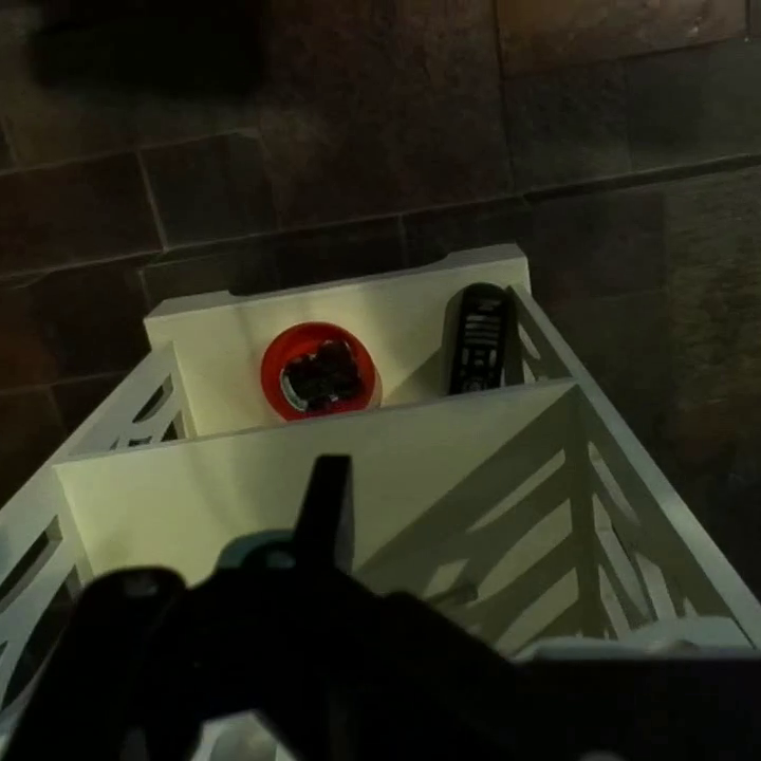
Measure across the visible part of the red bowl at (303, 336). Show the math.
Real span: about 11.7 cm
Opposite edges: (260, 377), (371, 360)
Span in the image = sqrt((371 - 260)^2 + (377 - 360)^2) = 112 px
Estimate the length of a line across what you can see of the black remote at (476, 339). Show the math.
Real span: about 5.6 cm
Opposite edges: (454, 337), (507, 343)
Span in the image = sqrt((507 - 454)^2 + (343 - 337)^2) = 53 px
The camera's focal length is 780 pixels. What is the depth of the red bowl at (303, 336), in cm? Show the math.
Depth = focal length * real span / span in the image = 780 * 11.7 / 112 = 81.5 cm
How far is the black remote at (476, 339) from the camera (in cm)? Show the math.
Depth = focal length * real span / span in the image = 780 * 5.6 / 53 = 82.4 cm
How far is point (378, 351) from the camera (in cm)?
84.9
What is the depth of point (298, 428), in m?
0.54
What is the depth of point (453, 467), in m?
0.56
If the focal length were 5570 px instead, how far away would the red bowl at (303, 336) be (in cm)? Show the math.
Depth = focal length * real span / span in the image = 5570 * 11.7 / 112 = 581.9 cm
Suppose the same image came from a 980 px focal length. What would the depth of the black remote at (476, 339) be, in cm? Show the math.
Depth = focal length * real span / span in the image = 980 * 5.6 / 53 = 103.5 cm
